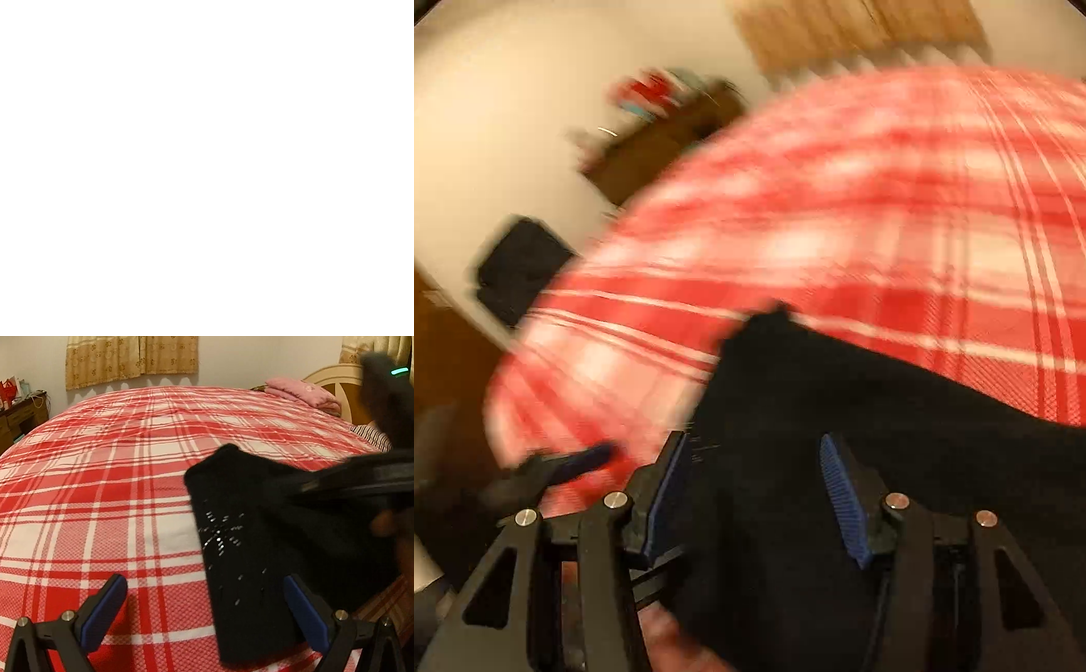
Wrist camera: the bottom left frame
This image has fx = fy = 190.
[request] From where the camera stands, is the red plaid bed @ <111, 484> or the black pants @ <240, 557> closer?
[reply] The black pants is closest.
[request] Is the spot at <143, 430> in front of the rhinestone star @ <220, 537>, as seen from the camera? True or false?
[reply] false
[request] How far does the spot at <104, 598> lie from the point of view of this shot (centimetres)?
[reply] About 7.5 cm.
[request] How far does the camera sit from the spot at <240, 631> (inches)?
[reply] Somewhere near 3.4 in.
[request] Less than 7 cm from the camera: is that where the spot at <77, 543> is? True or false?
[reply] false
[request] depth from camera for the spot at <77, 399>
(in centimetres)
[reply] Its depth is about 153.7 cm.
